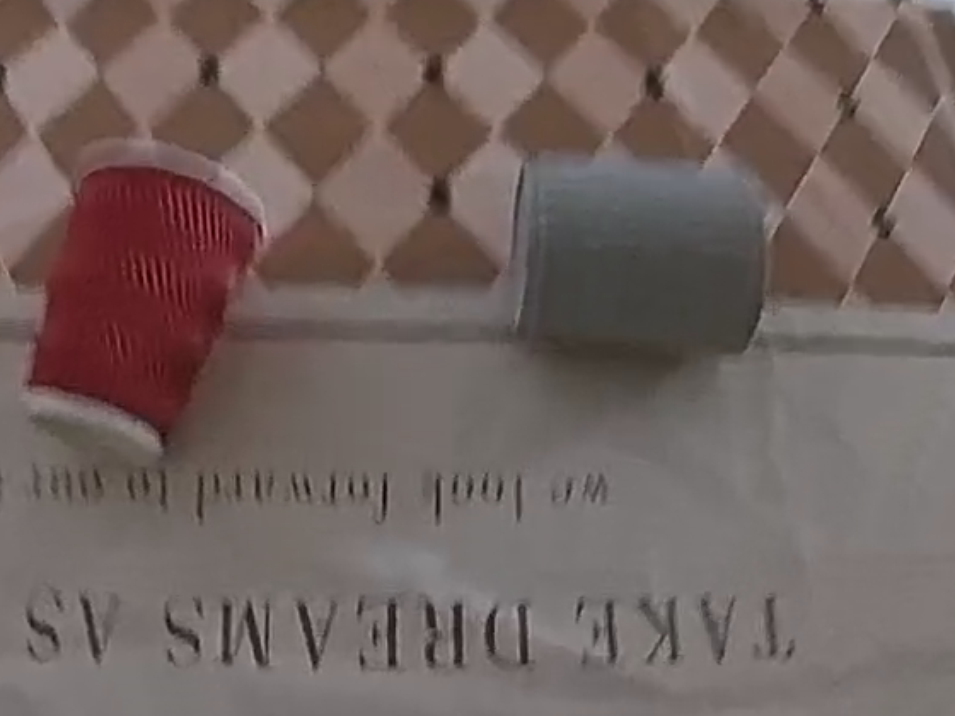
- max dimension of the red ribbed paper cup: 123 millimeters
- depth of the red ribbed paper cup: 401 millimeters
